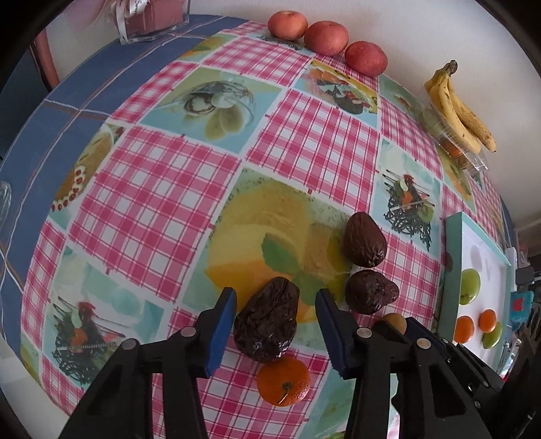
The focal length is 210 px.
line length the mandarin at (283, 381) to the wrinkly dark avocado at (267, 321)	4 cm
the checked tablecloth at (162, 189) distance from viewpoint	14 cm
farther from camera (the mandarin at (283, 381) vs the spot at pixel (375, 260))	The spot at pixel (375, 260)
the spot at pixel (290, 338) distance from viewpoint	11 cm
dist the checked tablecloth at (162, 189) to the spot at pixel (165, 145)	5 cm
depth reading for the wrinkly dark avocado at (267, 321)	11 cm
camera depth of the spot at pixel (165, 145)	15 cm
